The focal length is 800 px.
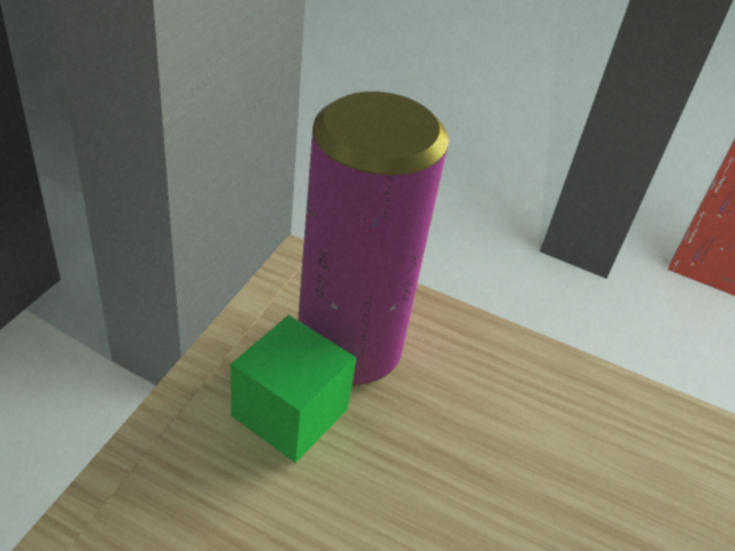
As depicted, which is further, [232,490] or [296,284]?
[296,284]

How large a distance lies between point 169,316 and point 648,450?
1442 millimetres

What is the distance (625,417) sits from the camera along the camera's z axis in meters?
0.392

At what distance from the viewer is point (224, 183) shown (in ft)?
5.394

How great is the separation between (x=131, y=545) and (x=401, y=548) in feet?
0.357

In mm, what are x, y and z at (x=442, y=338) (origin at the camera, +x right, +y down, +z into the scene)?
(39, 32, 416)

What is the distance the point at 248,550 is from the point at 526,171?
8.258 feet

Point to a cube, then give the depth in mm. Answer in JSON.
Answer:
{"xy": [291, 387], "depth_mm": 334}

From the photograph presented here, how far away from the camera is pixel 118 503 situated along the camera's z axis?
32.9 cm

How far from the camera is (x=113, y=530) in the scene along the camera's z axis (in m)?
0.320

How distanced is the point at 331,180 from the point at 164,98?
1.108 m

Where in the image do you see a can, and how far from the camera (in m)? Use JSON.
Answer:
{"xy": [369, 223], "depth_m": 0.311}

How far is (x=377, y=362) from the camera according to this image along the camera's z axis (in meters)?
0.374

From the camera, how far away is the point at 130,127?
1.402m

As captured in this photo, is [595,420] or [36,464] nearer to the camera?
[595,420]

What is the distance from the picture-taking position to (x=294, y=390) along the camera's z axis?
33.3 centimetres

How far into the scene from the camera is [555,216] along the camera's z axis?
2.332m

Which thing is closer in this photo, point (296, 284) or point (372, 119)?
point (372, 119)

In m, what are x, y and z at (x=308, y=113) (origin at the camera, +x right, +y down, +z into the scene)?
(-0.210, -0.575, 2.839)
